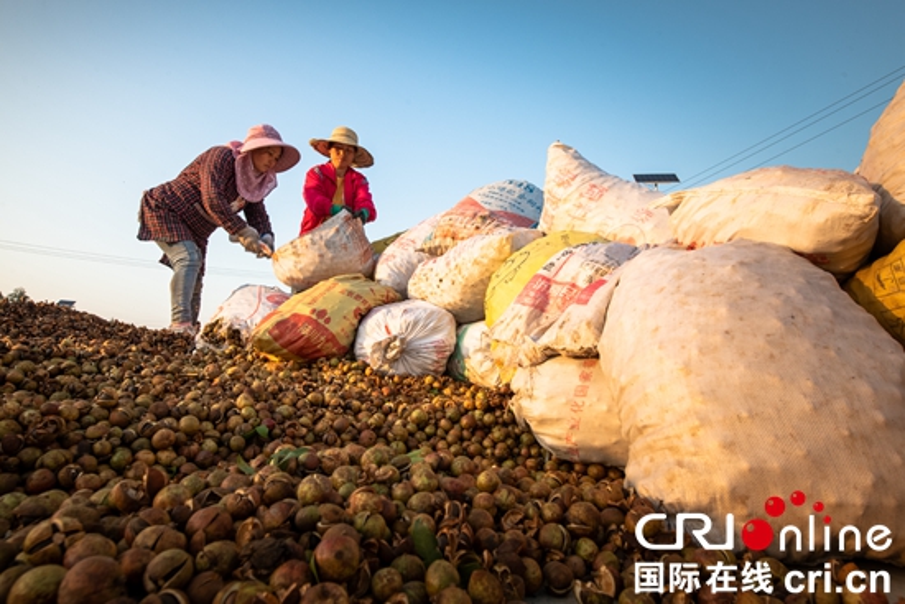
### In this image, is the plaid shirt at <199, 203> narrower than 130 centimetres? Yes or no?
yes

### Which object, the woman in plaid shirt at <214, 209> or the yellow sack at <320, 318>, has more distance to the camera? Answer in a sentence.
Of the woman in plaid shirt at <214, 209> and the yellow sack at <320, 318>, the more distant from the viewpoint is the woman in plaid shirt.

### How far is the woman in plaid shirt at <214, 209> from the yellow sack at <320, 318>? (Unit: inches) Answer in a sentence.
As the crow flies, the woman in plaid shirt at <214, 209> to the yellow sack at <320, 318> is 46.0 inches.

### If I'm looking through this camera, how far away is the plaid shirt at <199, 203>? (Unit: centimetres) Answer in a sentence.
The distance between the lens and the plaid shirt at <199, 203> is 385.8 centimetres.

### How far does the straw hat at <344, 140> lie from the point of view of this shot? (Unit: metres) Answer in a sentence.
The distance between the lens and the straw hat at <344, 140> is 3.783 metres.

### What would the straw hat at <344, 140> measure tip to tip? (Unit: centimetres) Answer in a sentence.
From one end to the other, the straw hat at <344, 140> is roughly 39.7 centimetres.

